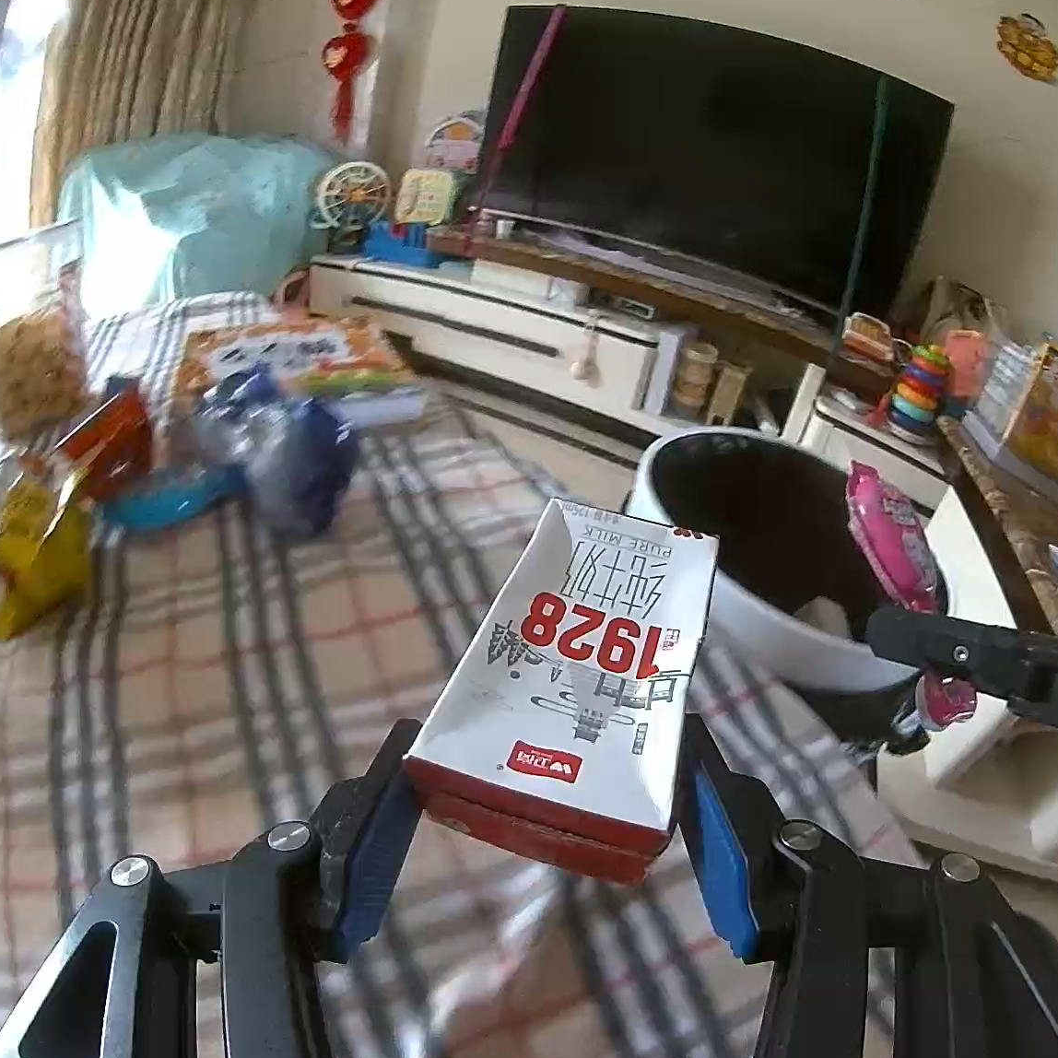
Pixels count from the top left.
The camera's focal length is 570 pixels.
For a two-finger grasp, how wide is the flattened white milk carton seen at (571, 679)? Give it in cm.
4.5 centimeters

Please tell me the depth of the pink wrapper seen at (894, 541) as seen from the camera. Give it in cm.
17.2 centimeters

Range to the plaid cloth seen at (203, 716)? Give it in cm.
16.8 centimeters

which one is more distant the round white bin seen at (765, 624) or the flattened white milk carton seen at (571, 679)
The round white bin

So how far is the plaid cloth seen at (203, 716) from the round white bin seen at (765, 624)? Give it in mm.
220 millimeters

